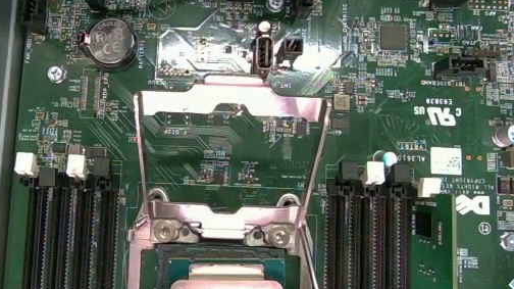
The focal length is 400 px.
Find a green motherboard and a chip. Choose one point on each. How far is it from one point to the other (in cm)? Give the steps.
Green motherboard: pixel (418, 81), depth ≈ 17.4 cm
Chip: pixel (393, 34), depth ≈ 17.6 cm
Difference in the image plane ≈ 2.3 cm
Depth difference = 17.6 - 17.4 = 0.2 cm
Straight-line distance = sqrt(difference in the image plane^2 + depth difference^2) = sqrt(2.3^2 + 0.2^2) = 2.3 cm
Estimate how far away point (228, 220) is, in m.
0.161
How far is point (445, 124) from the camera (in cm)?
17.2
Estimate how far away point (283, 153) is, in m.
0.171
